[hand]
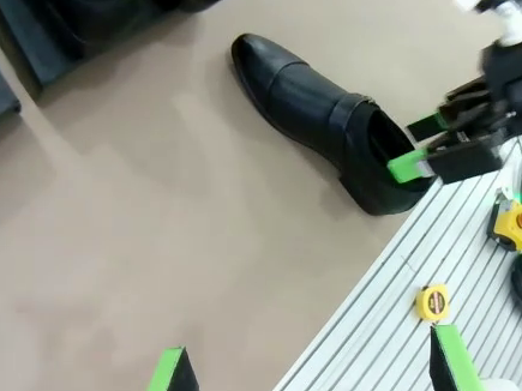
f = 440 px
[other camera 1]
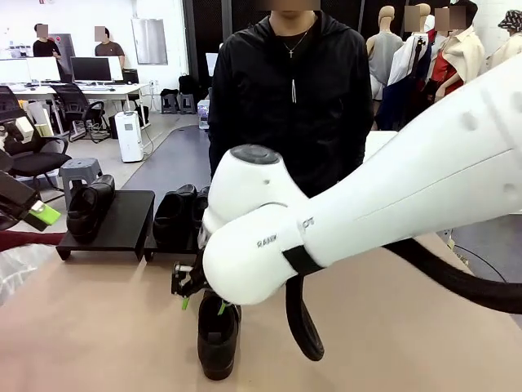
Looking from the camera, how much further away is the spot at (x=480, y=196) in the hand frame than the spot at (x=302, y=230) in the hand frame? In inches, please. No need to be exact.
12
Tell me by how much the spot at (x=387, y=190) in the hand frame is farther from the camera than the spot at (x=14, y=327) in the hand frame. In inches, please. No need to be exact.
4
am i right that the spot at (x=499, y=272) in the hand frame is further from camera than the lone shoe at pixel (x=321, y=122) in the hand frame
Yes.
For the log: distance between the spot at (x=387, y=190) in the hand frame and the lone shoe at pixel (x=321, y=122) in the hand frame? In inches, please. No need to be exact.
4
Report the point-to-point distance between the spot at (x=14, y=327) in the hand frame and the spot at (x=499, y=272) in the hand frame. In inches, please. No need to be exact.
33
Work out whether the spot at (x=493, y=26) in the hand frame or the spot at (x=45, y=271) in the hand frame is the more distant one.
spot at (x=493, y=26) in the hand frame
